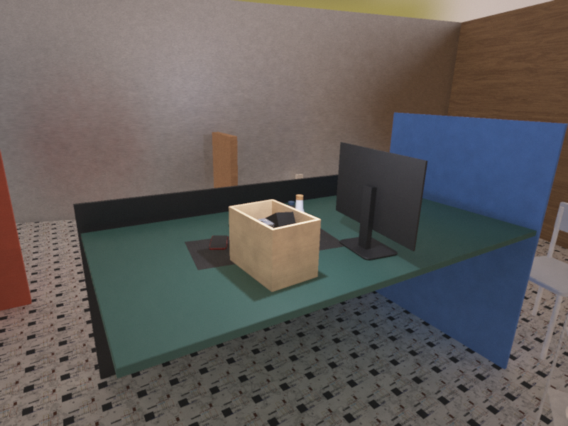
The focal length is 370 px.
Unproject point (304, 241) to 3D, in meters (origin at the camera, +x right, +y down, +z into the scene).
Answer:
(0.069, 0.095, 1.255)

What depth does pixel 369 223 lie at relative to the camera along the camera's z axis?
1534mm

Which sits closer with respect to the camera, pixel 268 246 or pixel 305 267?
pixel 268 246

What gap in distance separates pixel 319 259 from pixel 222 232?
1.699 feet

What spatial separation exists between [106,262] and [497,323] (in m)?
2.091

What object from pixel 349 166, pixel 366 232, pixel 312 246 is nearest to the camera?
pixel 312 246

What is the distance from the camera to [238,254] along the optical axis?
1394 mm

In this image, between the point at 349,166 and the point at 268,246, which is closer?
the point at 268,246

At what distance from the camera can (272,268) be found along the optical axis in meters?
1.205

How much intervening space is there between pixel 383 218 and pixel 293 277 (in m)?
0.467

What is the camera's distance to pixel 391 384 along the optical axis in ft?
6.554

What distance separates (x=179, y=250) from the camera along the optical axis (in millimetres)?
1532

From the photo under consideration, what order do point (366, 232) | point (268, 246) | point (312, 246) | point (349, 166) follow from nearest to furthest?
point (268, 246) < point (312, 246) < point (366, 232) < point (349, 166)

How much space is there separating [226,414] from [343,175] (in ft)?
4.201

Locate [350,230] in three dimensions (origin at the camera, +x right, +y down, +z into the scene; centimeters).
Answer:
(32.7, 8.6, 181.9)

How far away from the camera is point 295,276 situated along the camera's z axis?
50.24 inches

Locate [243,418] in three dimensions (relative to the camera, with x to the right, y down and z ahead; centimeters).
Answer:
(-19.2, 98.4, 176.5)

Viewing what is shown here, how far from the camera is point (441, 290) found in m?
2.423

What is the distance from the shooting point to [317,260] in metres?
1.320

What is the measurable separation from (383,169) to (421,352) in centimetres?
138.1

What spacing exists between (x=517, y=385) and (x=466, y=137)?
140.0cm

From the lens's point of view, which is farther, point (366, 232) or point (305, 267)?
point (366, 232)

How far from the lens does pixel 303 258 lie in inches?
50.22
